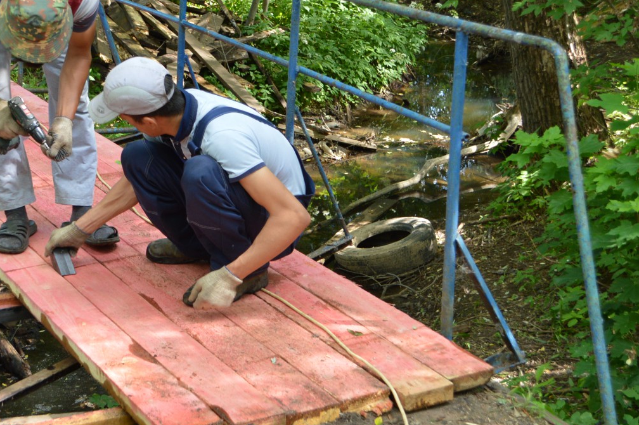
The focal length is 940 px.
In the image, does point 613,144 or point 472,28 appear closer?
point 472,28

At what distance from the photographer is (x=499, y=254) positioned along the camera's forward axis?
674 cm

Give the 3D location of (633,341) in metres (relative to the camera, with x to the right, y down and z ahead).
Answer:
(1.50, 0.61, 4.79)

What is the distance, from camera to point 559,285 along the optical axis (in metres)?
4.40

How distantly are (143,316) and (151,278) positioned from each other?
335mm

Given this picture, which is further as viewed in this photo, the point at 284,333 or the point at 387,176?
the point at 387,176

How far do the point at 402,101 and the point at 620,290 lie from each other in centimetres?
705

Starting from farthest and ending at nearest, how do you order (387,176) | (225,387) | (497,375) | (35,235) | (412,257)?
(387,176)
(412,257)
(497,375)
(35,235)
(225,387)

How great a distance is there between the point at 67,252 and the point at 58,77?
2.47ft

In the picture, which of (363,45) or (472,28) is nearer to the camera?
(472,28)

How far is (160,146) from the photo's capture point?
11.9 ft

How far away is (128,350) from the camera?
10.5ft

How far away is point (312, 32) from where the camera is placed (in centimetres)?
1071

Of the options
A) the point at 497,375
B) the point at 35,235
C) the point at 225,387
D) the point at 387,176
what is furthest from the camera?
the point at 387,176

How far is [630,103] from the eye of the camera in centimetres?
440

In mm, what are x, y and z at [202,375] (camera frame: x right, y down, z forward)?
(-385, 531, 3095)

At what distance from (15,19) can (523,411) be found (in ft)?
6.96

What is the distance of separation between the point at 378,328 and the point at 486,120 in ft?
23.0

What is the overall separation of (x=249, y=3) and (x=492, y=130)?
327cm

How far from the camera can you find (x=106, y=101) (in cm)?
318

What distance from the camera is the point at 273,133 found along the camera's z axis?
11.4 ft

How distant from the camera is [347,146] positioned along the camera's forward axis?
949 centimetres

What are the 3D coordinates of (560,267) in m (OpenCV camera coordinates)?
(1.13, 0.25, 4.64)
